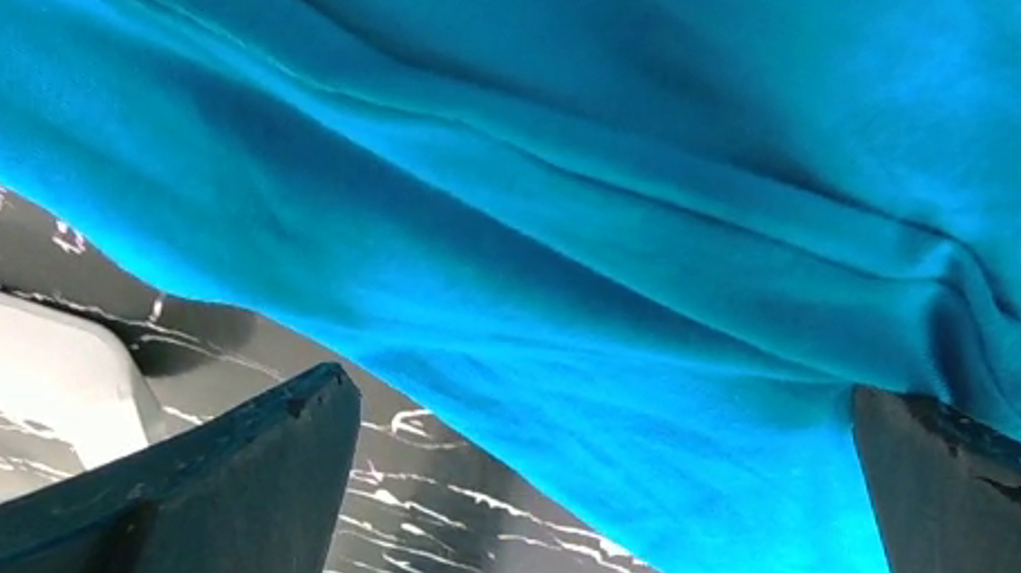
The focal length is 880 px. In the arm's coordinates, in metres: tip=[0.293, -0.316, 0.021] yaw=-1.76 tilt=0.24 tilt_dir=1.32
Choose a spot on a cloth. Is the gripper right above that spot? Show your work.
Cloth: pixel (652, 88)
Spot straight below the gripper: (615, 359)
Error right in the picture ≈ 0.003 m
Error up in the picture ≈ 0.054 m
Picture right, in the arm's axes = (cos(yaw), sin(yaw)) = (cos(-1.76), sin(-1.76)) = (-0.188, -0.982)
Picture up, in the arm's axes = (-sin(yaw), cos(yaw)) = (0.982, -0.188)
Move = error right * picture right + error up * picture up = 0.003 * (-0.188, -0.982) + 0.054 * (0.982, -0.188) = (0.052, -0.013) m
Goal = tip + move = (0.293, -0.316) + (0.052, -0.013) = (0.345, -0.329) m
Distance to move = sqrt(0.052^2 + (-0.013)^2) = 0.054 m
Lined up (within 0.02 m)? 0.054 >= 0.02, so no
